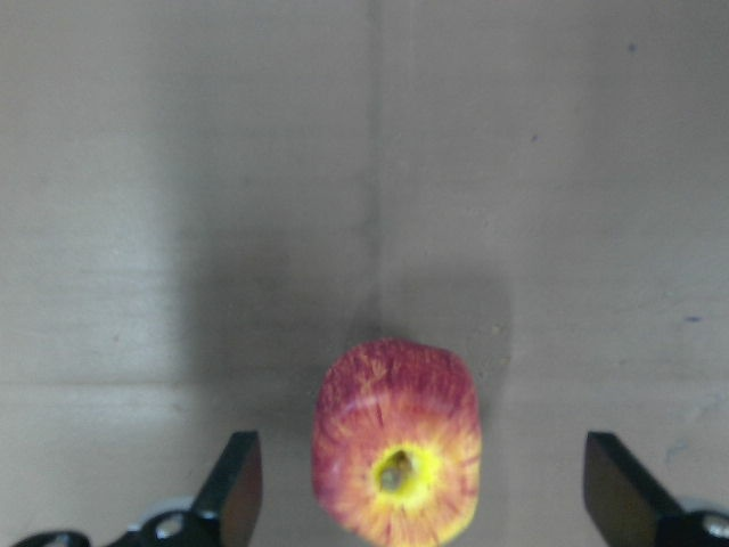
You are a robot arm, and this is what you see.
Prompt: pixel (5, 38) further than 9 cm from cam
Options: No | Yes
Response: Yes

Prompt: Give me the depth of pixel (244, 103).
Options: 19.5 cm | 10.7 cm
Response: 19.5 cm

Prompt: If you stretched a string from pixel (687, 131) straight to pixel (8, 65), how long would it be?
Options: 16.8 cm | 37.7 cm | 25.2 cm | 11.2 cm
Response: 25.2 cm

